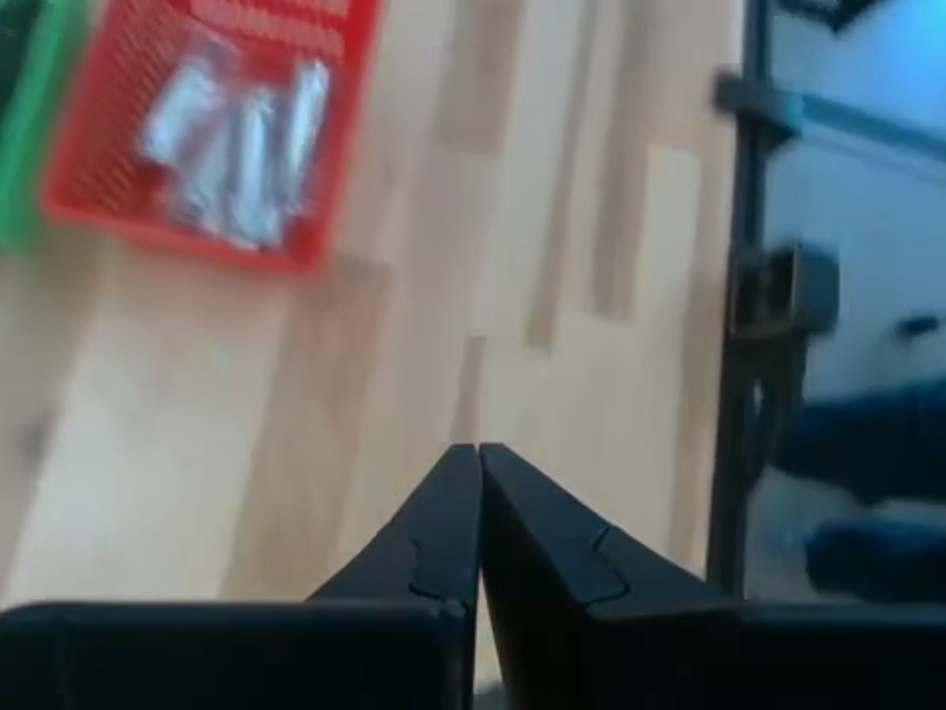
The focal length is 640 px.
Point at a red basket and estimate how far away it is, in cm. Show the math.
Position in the image: (101, 186)
Edge pixels: (76, 85), (348, 141)
Size in pixels = √((348 - 76)² + (141 - 85)²) = 278 px
True size ≈ 12.2 cm
Distance = focal length · true size / size in pixels = 640 · 12.2 / 278 = 28.1 cm
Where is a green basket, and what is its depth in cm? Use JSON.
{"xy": [10, 156], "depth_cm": 25.3}
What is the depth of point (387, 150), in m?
0.346
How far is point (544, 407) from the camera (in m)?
0.333
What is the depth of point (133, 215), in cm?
30.5
